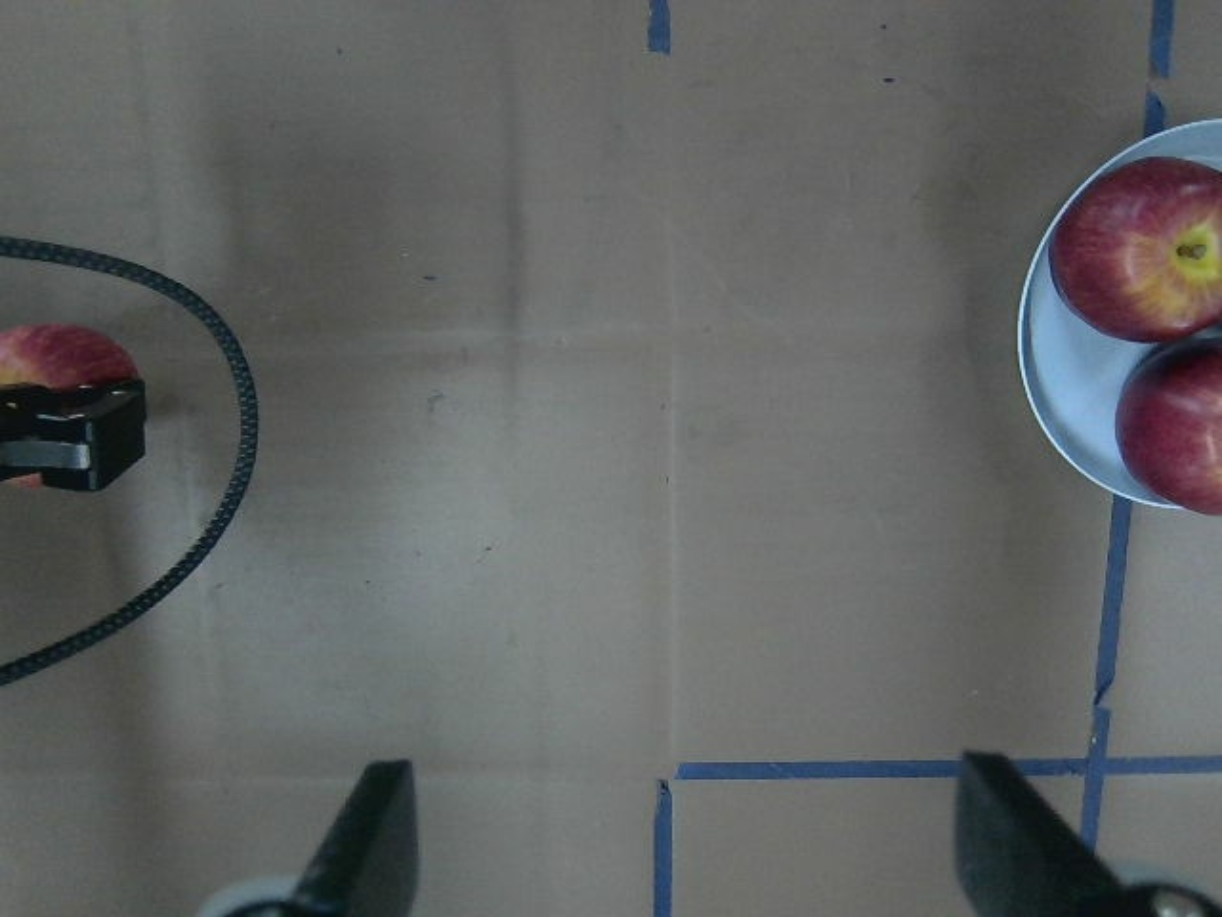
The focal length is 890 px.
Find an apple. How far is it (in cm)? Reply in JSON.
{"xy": [1135, 256], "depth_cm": 36.6}
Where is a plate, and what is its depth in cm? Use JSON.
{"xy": [1075, 367], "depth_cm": 43.7}
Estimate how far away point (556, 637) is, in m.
0.474
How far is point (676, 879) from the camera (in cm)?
50.2
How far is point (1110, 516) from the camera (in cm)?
45.9
